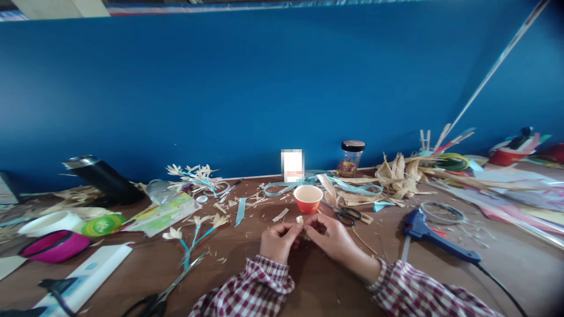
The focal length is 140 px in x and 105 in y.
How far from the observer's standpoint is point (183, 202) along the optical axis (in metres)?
0.445

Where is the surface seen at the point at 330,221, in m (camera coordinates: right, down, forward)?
(0.093, 0.165, 0.278)

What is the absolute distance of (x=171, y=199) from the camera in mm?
462

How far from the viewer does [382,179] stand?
1.573 ft

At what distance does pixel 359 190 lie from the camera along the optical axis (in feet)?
1.465

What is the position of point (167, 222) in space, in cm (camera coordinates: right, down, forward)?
(-31.6, 22.8, 37.3)

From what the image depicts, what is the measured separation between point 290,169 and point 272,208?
7.02 inches

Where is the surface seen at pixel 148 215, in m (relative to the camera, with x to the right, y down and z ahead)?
(-0.397, 0.216, 0.401)

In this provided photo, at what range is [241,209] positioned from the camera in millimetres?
411

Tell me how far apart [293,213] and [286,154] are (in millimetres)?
245

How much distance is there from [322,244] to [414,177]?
1.430 feet

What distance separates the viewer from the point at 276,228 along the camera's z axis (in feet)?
0.940

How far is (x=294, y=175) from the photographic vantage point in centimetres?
51.5

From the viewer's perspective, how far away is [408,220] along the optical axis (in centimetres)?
33.6

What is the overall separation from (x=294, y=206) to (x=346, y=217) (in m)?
0.144

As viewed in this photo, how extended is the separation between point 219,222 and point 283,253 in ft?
0.665

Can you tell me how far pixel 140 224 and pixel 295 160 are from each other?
0.503 metres

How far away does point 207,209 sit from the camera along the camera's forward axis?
422 millimetres
